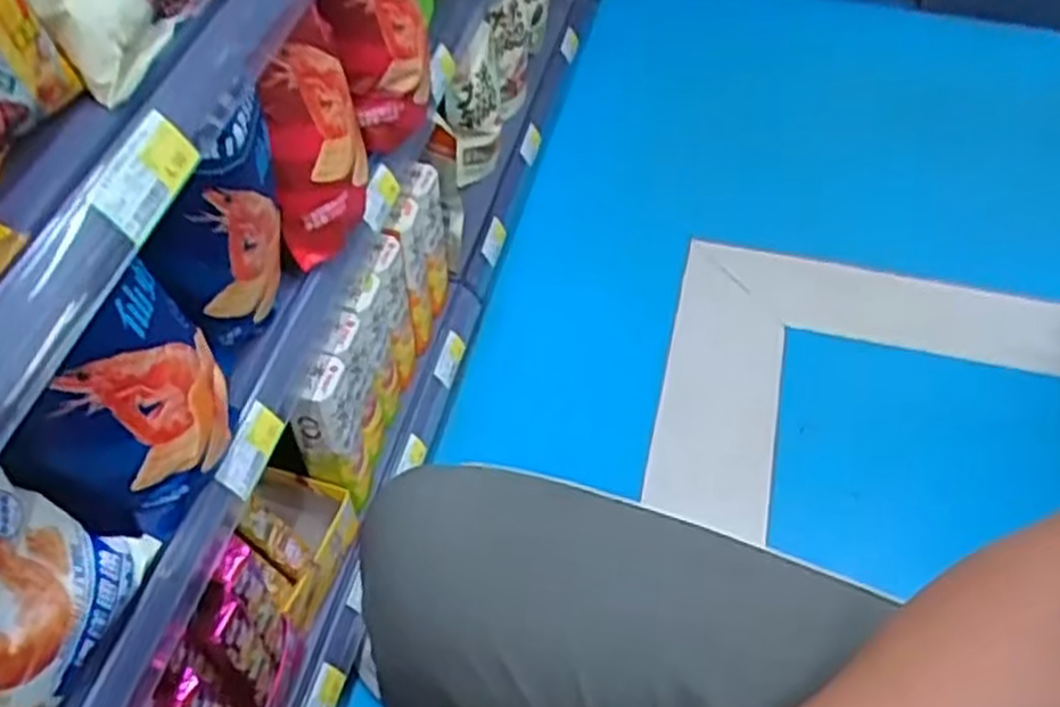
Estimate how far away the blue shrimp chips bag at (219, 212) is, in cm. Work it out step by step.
Endpoints: (255, 87), (226, 371)
Physical size ≈ 22.5 cm
Size in the image = sqrt((255 - 226)^2 + (371 - 87)^2) = 285 px
Focal length ≈ 870 px
Distance = focal length * physical size / size in the image = 870 * 22.5 / 285 = 68.7 cm
